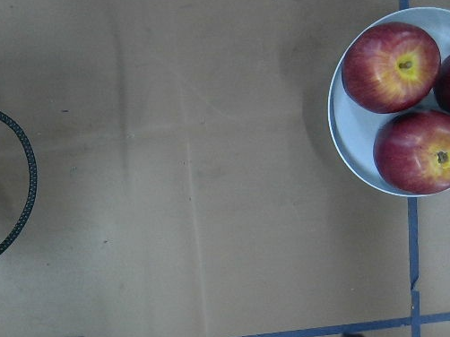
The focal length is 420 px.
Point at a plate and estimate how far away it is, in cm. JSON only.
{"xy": [353, 125], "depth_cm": 41.9}
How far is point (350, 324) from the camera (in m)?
0.457
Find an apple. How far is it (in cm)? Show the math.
Pixel: (391, 64)
Endpoints: (359, 36), (422, 99)
Span in pixels = √((422 − 359)² + (99 − 36)²) = 89 px
True span ≈ 7.7 cm
Depth = focal length × true span / span in pixels = 420 × 7.7 / 89 = 36.3 cm
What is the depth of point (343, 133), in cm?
42.0
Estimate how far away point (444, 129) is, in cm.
36.2
